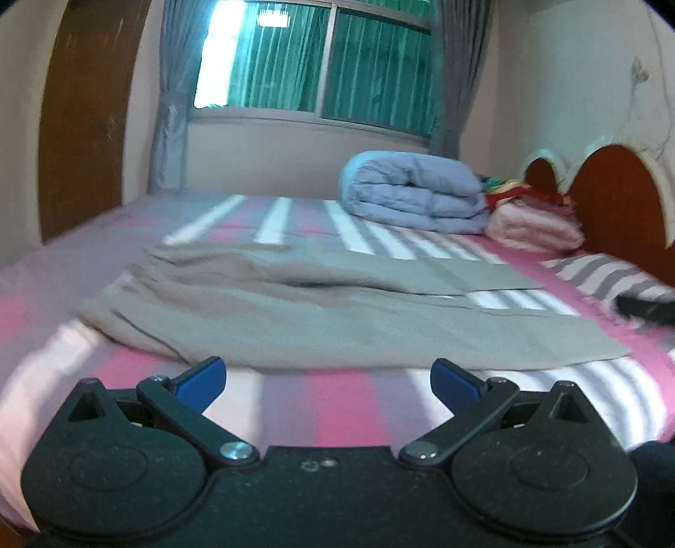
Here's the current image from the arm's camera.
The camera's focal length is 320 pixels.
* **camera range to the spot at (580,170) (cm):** 107.5
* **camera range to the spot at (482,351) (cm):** 36.7
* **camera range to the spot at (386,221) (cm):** 105.8
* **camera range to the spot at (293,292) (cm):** 44.8
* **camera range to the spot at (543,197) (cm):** 105.9
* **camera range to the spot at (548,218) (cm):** 105.4
